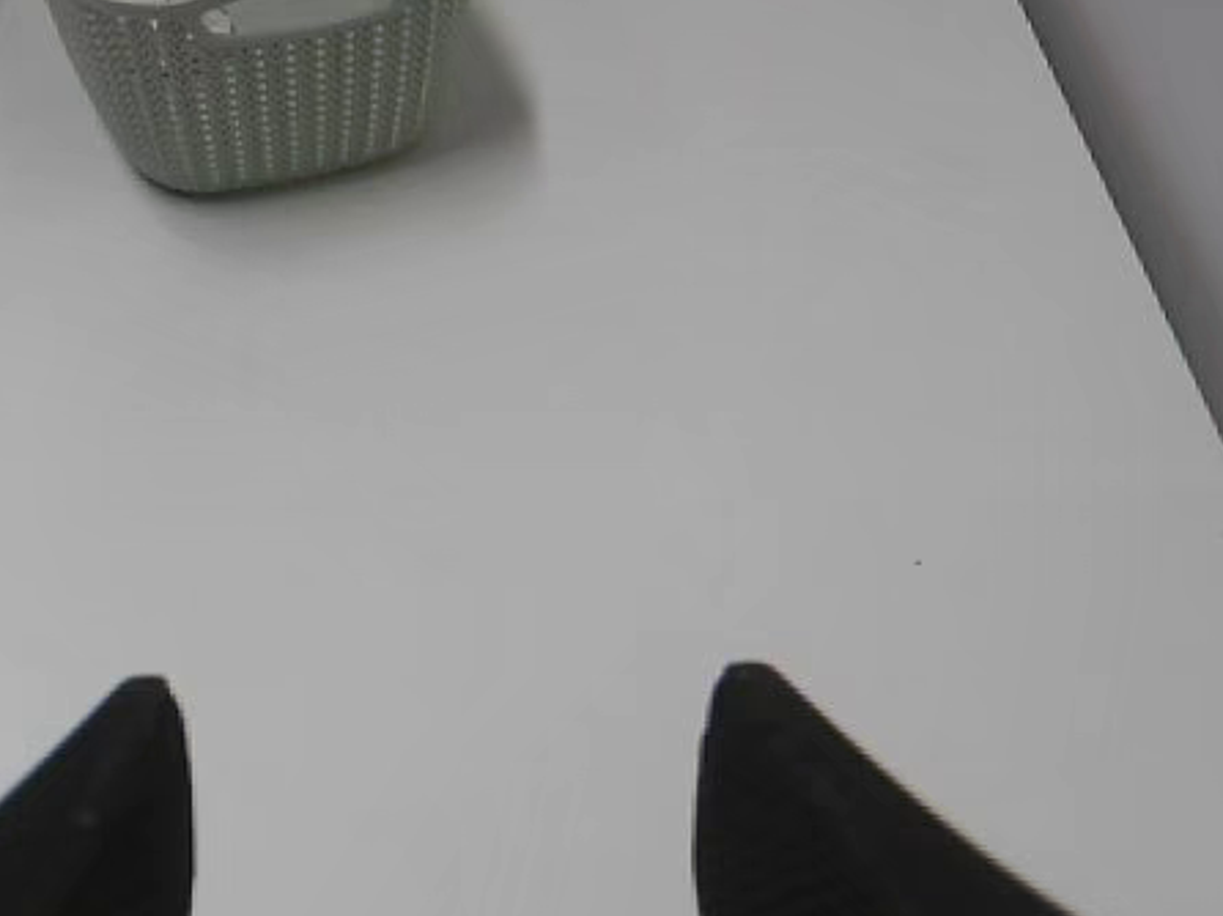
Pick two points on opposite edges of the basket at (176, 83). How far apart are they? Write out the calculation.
Real span ≈ 13.0 cm
Opposite edges: (64, 38), (448, 38)
Span in pixels = 448 - 64 = 384 px
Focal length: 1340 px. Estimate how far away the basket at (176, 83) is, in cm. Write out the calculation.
Depth = focal length * real span / span in pixels = 1340 * 13.0 / 384 = 45.4 cm
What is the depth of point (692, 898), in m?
0.341
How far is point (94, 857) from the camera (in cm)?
9.0
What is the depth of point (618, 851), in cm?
34.8
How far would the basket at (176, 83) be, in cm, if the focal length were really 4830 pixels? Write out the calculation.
Depth = focal length * real span / span in pixels = 4830 * 13.0 / 384 = 163.5 cm
